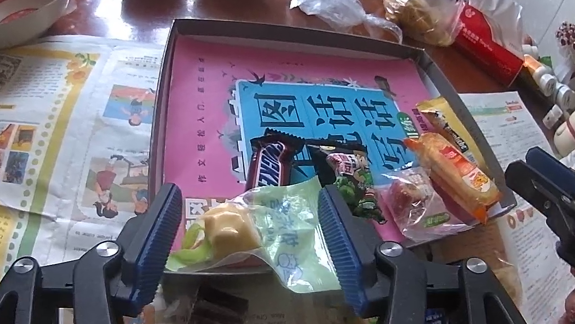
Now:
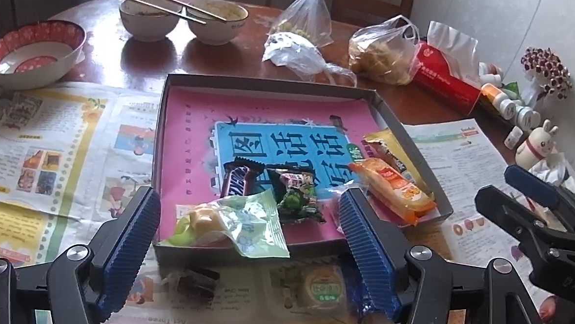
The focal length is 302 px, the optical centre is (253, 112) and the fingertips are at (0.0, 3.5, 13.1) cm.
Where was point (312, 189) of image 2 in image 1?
[368, 175]
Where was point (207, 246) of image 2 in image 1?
[231, 271]
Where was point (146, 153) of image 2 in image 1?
[145, 122]
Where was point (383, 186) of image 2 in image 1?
[448, 171]
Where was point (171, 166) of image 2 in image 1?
[178, 141]
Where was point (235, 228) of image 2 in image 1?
[272, 241]
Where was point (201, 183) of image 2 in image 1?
[219, 166]
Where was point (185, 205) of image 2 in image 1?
[197, 199]
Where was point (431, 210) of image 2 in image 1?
[497, 202]
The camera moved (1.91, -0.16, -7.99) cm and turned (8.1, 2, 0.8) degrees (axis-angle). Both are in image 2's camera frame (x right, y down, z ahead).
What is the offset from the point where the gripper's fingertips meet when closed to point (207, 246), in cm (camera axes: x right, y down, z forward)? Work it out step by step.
Same point in image 1: (231, 271)
Lens distortion: large, but it has little effect on this depth
Without the rotation = (231, 271) rotated by (-8.1, -2, -0.8) degrees = (221, 331)
Disparity in y = 331 - 246 = 85 px
Pixels from centre = 331 - 112 = 219 px
Depth = (focal length × move down - pixels from centre × move ahead) / disparity = (302 × (-0.16) - 219 × (-7.99)) / 85 = (-48.32 - (-1749.81)) / 85 = 1701.49 / 85 = 20.0 cm
Right of the camera ≈ -3.3 cm
Down from the camera ≈ 9.6 cm
From the fingertips = (right, down, depth) - fingertips = (-3.3, 9.6, 20.0) - (0.0, 3.5, 13.1) = (-3.3, 6.1, 6.9) cm
Between the fingers? no
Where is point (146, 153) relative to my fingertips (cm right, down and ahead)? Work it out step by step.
Same point in image 1: (145, 122)
Lens distortion: too large to triangulate
Estimated depth ≈ 30.4 cm
Right of the camera ≈ -11.3 cm
Down from the camera ≈ 4.3 cm
From the fingertips = (right, down, depth) - fingertips = (-11.3, 4.3, 30.4) - (0.0, 3.5, 13.1) = (-11.3, 0.8, 17.3) cm
Between the fingers? no
